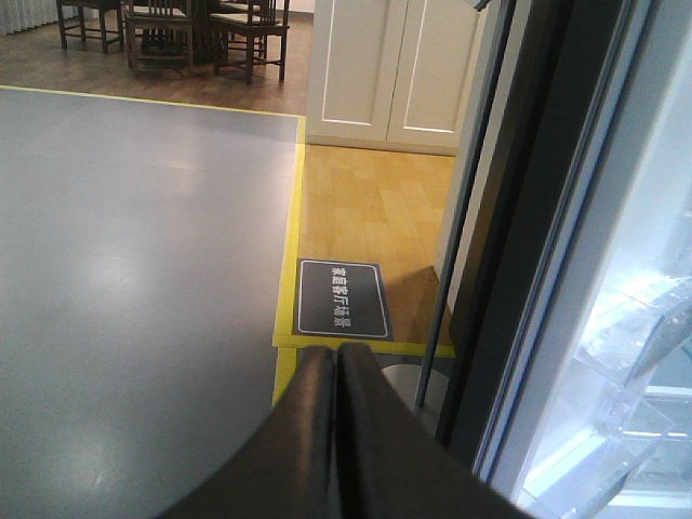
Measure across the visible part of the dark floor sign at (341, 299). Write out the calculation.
Real span ≈ 29.9 cm
Opposite edges: (297, 296), (385, 302)
Span in the image = √((385 - 297)² + (302 - 296)²) = 88 px
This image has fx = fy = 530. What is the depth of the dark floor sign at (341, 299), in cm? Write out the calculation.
Depth = focal length · real span / span in the image = 530 · 29.9 / 88 = 180.1 cm
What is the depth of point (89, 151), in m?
2.797
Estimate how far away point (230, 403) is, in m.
1.342
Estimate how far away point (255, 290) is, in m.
1.798
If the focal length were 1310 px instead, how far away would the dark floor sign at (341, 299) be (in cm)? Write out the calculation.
Depth = focal length · real span / span in the image = 1310 · 29.9 / 88 = 445.1 cm
